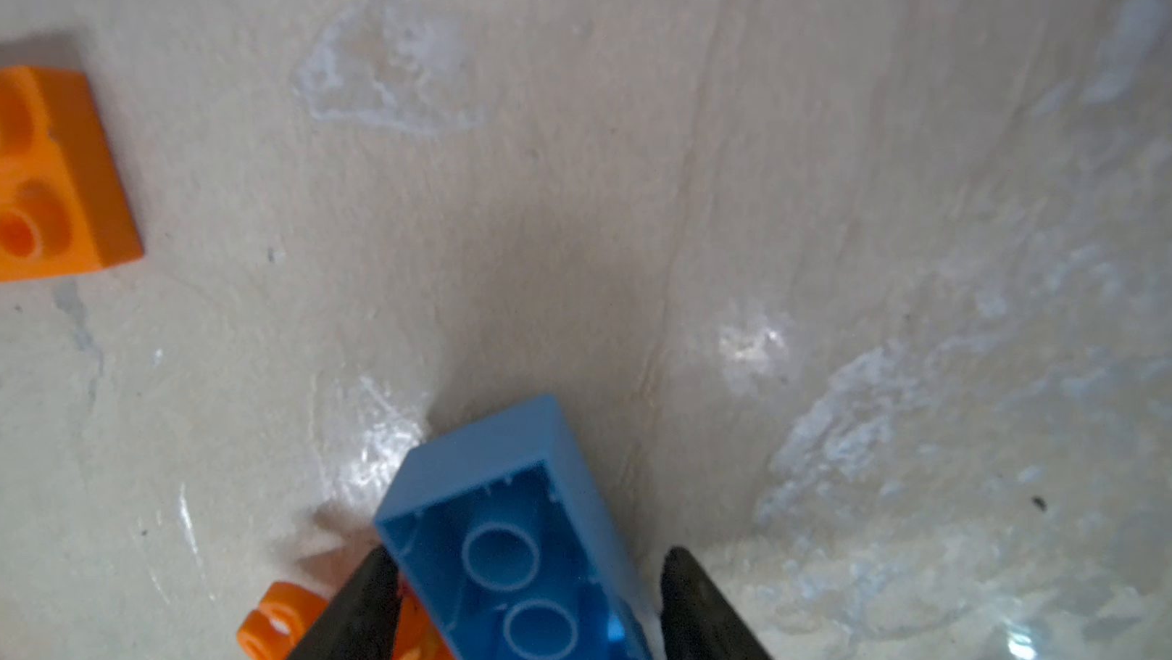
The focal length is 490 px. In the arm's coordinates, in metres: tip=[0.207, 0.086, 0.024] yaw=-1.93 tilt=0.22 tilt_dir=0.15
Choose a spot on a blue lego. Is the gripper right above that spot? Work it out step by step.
Blue lego: at (496, 529)
Spot straight below the gripper: (524, 587)
Gap right in the picture ≈ -0.004 m
Gap up in the picture ≈ 0.019 m
Picture right, in the arm's axes = (cos(yaw), sin(yaw)) = (cos(-1.93), sin(-1.93)) = (-0.352, -0.936)
Picture up, in the arm's axes = (-sin(yaw), cos(yaw)) = (0.936, -0.352)
Move = gap right * picture right + gap up * picture up = -0.004 * (-0.352, -0.936) + 0.019 * (0.936, -0.352) = (0.019, -0.003) m
New position = tip + move = (0.207, 0.086) + (0.019, -0.003) = (0.226, 0.083) m
Length of the move = sqrt(0.019^2 + (-0.003)^2) = 0.019 m
Lined up (within 0.02 m)? 0.019 < 0.02, so yes
